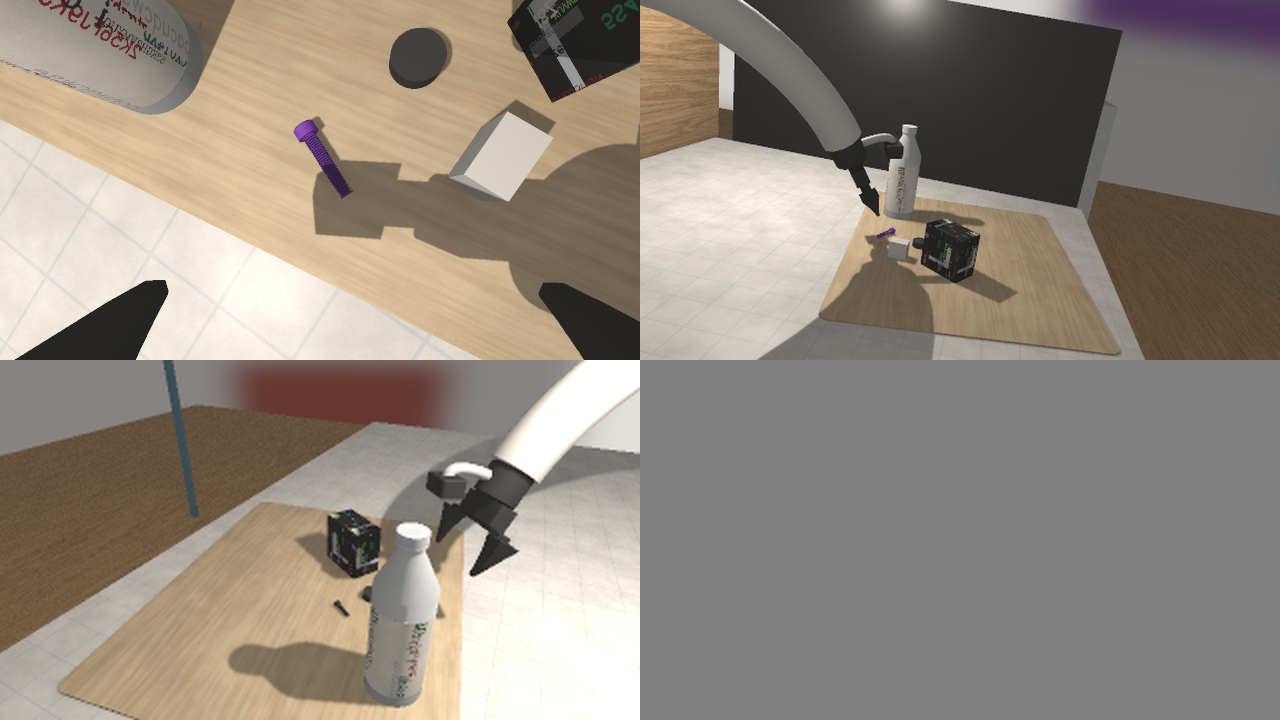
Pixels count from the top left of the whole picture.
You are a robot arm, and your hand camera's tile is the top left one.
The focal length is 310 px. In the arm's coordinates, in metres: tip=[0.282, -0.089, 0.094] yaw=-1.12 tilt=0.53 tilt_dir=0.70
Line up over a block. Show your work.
Block: pixel (499, 158)
Spot straight below the gripper: (359, 242)
Offset right in the image ≈ 0.060 m
Offset up in the image ≈ 0.042 m
Image right, in the arm's axes = (cos(yaw), sin(yaw)) = (cos(-1.12), sin(-1.12)) = (0.436, -0.900)
Image up, in the arm's axes = (-sin(yaw), cos(yaw)) = (0.900, 0.436)
Move = offset right × image right + offset up × image up = 0.060 × (0.436, -0.900) + 0.042 × (0.900, 0.436) = (0.064, -0.036) m
Goal = tip + move = (0.282, -0.089) + (0.064, -0.036) = (0.346, -0.125) m
Distance to move = √(0.064² + (-0.036)²) = 0.073 m
Lined up before moving (within 0.02 m)? 0.073 ≥ 0.02, so no
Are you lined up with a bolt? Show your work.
Bolt: pixel (316, 147)
Spot straight below the gripper: (359, 242)
Offset right in the image ≈ -0.022 m
Offset up in the image ≈ 0.051 m
Image right, in the arm's axes = (cos(yaw), sin(yaw)) = (cos(-1.12), sin(-1.12)) = (0.436, -0.900)
Image up, in the arm's axes = (-sin(yaw), cos(yaw)) = (0.900, 0.436)
Move = offset right × image right + offset up × image up = -0.022 × (0.436, -0.900) + 0.051 × (0.900, 0.436) = (0.036, 0.042) m
Goal = tip + move = (0.282, -0.089) + (0.036, 0.042) = (0.318, -0.047) m
Distance to move = √(0.036² + 0.042²) = 0.055 m
Lined up (within 0.02 m)? 0.055 ≥ 0.02, so no
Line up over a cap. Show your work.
Cap: pixel (417, 58)
Spot straight below the gripper: (359, 242)
Offset right in the image ≈ 0.031 m
Offset up in the image ≈ 0.095 m
Image right, in the arm's axes = (cos(yaw), sin(yaw)) = (cos(-1.12), sin(-1.12)) = (0.436, -0.900)
Image up, in the arm's axes = (-sin(yaw), cos(yaw)) = (0.900, 0.436)
Move = offset right × image right + offset up × image up = 0.031 × (0.436, -0.900) + 0.095 × (0.900, 0.436) = (0.099, 0.014) m
Goal = tip + move = (0.282, -0.089) + (0.099, 0.014) = (0.381, -0.075) m
Distance to move = √(0.099² + 0.014²) = 0.100 m
Lined up before moving (within 0.02 m)? 0.100 ≥ 0.02, so no
